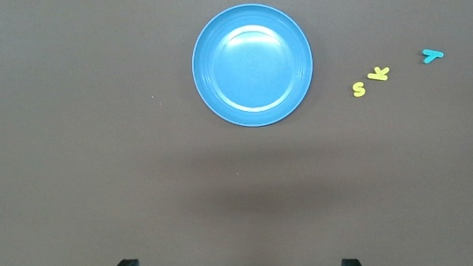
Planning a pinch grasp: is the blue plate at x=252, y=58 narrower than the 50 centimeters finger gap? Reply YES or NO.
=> YES.
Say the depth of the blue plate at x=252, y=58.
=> 57.4 centimeters.
